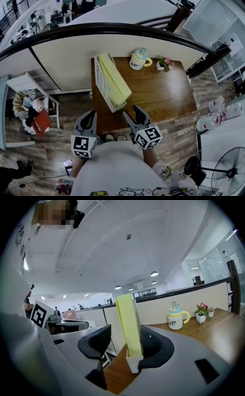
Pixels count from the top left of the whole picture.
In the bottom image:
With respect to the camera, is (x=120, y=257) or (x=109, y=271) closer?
(x=120, y=257)

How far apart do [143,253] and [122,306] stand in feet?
12.461

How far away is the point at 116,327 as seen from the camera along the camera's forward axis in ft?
2.489

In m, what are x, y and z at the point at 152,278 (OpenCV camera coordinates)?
(2.757, -1.968, 5.473)

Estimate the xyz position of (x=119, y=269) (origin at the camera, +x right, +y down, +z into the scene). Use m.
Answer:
(-0.445, -2.002, 3.942)

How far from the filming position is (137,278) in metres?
5.596

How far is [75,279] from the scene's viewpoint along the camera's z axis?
291.6 cm

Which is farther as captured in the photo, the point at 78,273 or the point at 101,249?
the point at 78,273

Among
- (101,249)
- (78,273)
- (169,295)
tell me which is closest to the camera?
(169,295)

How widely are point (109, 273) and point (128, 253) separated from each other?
203.6 cm

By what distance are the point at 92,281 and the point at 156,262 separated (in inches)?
192.48

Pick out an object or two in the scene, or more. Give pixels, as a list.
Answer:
- folder (129, 326)
- holder (134, 363)

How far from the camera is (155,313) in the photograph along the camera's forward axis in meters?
0.535

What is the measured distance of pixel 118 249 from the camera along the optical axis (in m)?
2.340

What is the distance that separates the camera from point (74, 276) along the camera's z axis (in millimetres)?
2727

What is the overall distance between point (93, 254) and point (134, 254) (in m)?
2.157

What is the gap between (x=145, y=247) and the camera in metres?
2.328

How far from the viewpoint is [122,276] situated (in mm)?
4872
